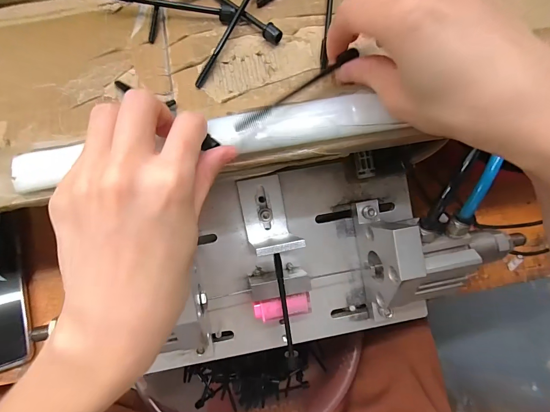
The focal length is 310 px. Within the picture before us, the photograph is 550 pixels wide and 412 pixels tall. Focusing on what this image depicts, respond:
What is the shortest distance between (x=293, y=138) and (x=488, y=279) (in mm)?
275

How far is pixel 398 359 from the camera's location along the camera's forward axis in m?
0.43

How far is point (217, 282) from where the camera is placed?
0.905ft

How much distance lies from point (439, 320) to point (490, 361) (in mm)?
130

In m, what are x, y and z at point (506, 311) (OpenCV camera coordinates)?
(0.533, 0.245, 0.785)

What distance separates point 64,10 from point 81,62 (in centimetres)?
5.3

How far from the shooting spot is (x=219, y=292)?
275mm

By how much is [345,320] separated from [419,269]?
0.310 feet

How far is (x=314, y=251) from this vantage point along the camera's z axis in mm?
294

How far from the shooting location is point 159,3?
0.22m

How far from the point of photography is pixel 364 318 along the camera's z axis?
0.30 m

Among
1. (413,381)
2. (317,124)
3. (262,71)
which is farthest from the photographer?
(413,381)

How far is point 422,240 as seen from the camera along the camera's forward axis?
24.6cm

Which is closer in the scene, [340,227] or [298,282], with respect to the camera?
[298,282]

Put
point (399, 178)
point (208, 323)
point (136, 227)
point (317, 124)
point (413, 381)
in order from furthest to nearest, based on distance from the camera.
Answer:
1. point (413, 381)
2. point (399, 178)
3. point (208, 323)
4. point (317, 124)
5. point (136, 227)

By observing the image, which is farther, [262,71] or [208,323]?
[208,323]

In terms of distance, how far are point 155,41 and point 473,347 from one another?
3.118 feet

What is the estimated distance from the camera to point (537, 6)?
0.823 ft

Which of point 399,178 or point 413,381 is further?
point 413,381

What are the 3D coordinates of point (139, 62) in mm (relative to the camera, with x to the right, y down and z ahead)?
(-99, -105, 221)

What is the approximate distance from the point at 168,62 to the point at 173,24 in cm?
3.3

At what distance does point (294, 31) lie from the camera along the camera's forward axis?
0.23m

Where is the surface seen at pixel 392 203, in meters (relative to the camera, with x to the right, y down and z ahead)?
(0.109, -0.003, 0.306)
